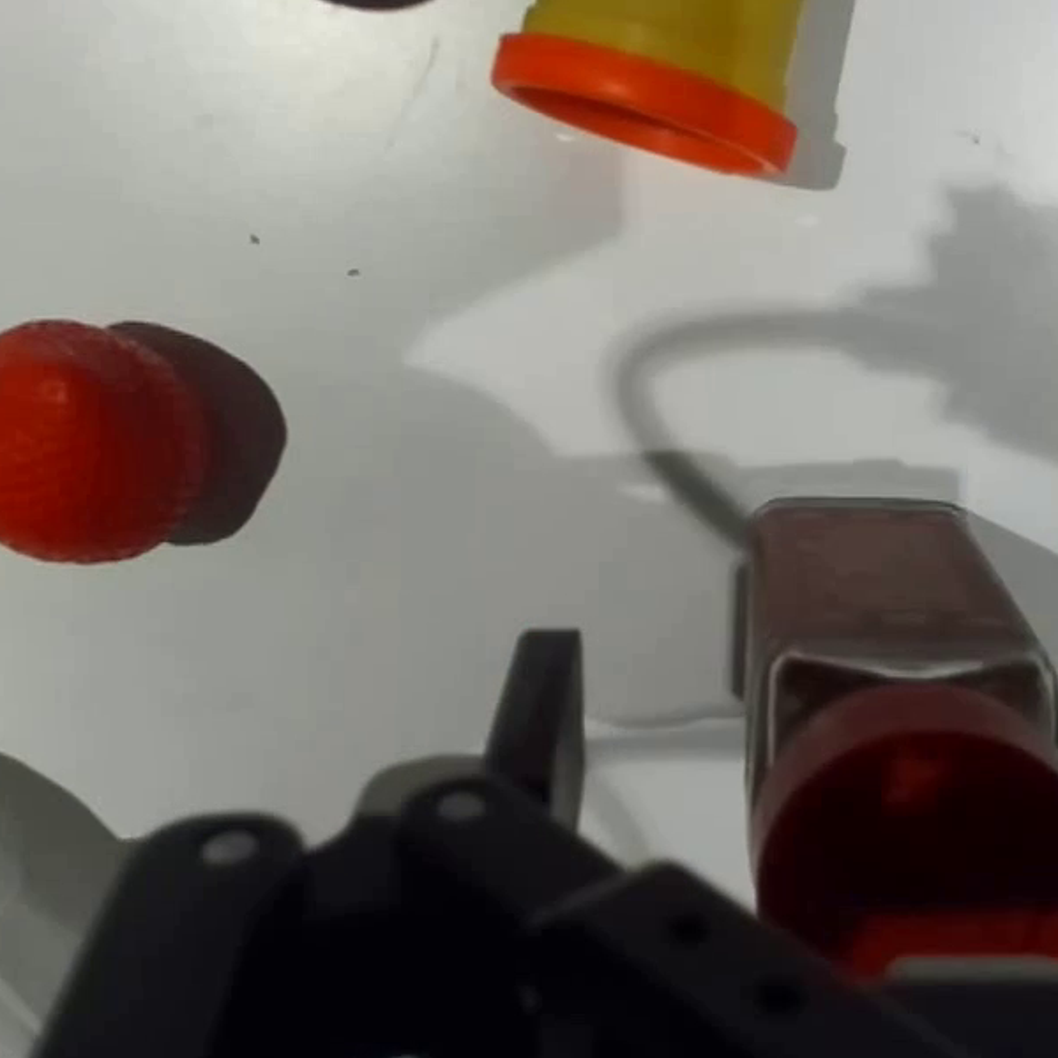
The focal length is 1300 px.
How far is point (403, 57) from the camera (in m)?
0.239
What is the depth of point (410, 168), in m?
0.245
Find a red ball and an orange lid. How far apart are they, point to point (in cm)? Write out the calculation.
Red ball: pixel (68, 431), depth ≈ 21.5 cm
Orange lid: pixel (649, 105), depth ≈ 19.2 cm
Gap across the image ≈ 10.8 cm
Depth gap = 21.5 - 19.2 = 2.3 cm
Straight-line distance = √(gap across the image² + depth gap²) = √(10.8² + 2.3²) = 11.0 cm
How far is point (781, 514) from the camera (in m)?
0.254
